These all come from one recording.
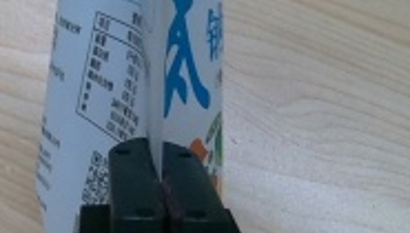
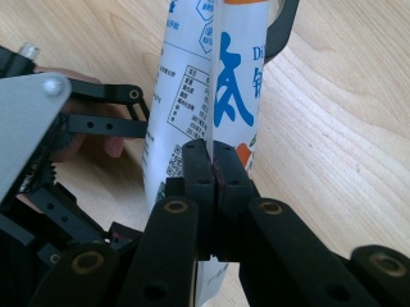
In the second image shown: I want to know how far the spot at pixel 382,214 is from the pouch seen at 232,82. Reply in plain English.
The real-world distance between the spot at pixel 382,214 and the pouch seen at 232,82 is approximately 22.3 cm.
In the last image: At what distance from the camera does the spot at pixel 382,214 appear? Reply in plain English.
From the lens, the spot at pixel 382,214 is about 25.8 cm away.
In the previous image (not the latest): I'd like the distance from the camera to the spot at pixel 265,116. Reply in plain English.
By my estimate, the spot at pixel 265,116 is 22.8 cm from the camera.
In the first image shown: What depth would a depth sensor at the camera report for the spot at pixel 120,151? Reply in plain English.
Seen from the camera, the spot at pixel 120,151 lies at a depth of 10.2 cm.
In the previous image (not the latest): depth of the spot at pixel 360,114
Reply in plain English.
Along the camera's viewing axis, the spot at pixel 360,114 is 23.6 cm out.
